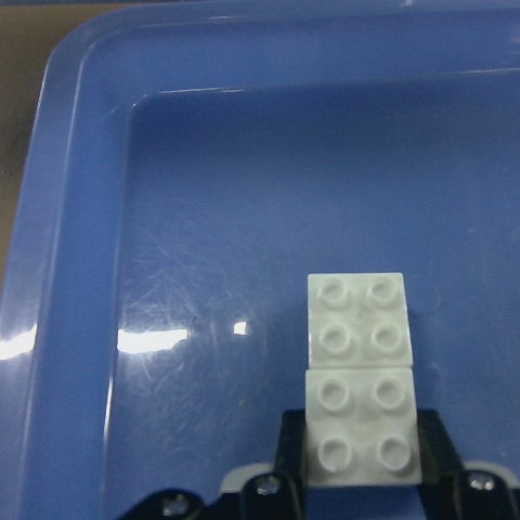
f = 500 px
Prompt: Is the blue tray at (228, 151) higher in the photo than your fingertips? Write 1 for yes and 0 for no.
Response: 1

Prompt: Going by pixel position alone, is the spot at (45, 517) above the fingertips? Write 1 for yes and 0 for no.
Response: 0

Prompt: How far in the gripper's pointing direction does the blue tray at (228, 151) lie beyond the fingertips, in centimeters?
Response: Around 6.8 cm

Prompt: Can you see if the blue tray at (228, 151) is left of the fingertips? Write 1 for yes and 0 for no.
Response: 1

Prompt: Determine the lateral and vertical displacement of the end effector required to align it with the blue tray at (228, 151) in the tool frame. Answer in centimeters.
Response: 5.4 cm left; 10.0 cm up

